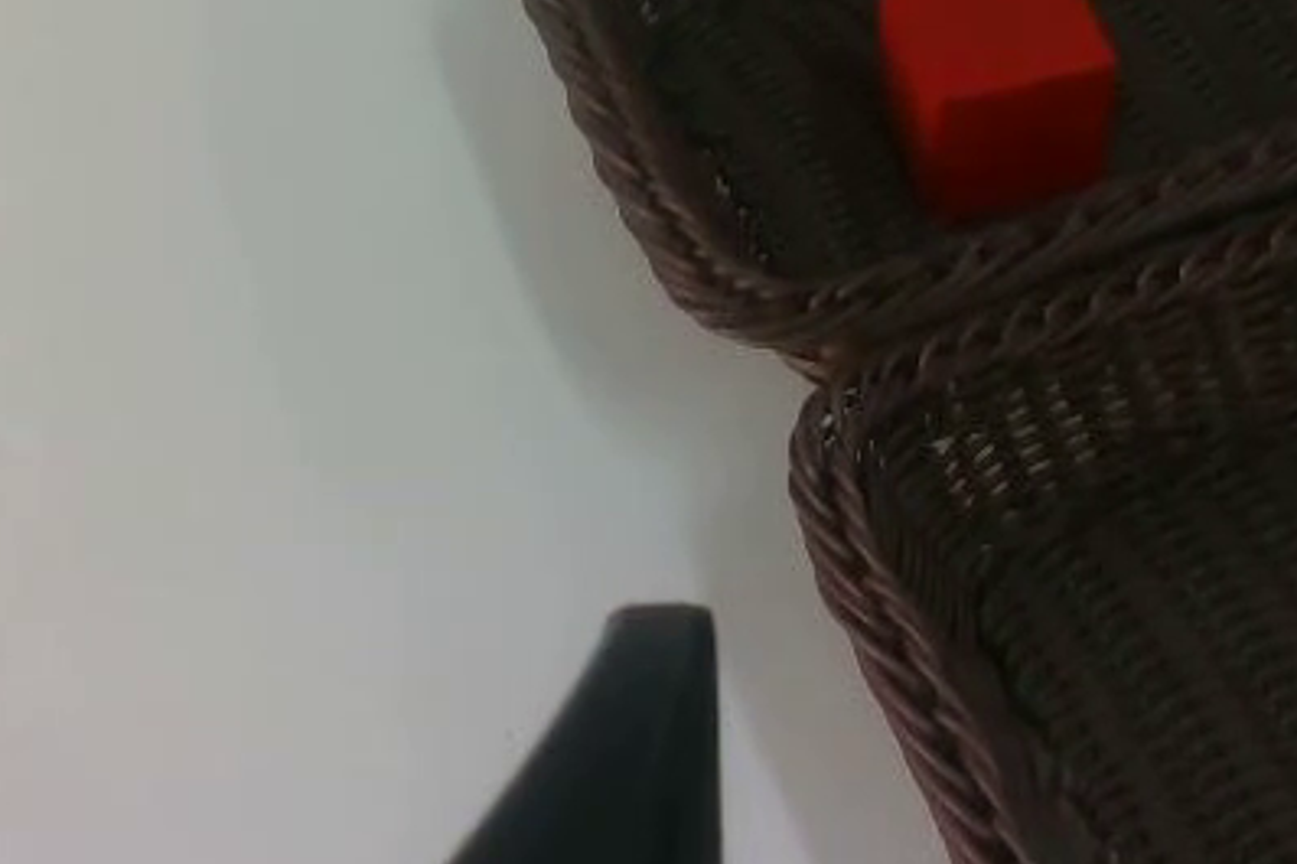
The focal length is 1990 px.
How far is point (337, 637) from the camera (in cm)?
48.8
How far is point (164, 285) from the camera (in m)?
0.559
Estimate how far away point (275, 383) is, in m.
0.536
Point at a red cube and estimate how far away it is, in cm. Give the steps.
Pixel: (998, 53)
Edges: (894, 100), (1114, 51)
Size in pixels = √((1114 − 894)² + (100 − 51)²) = 225 px
True size ≈ 5.7 cm
Distance = focal length × true size / size in pixels = 1990 × 5.7 / 225 = 50.4 cm
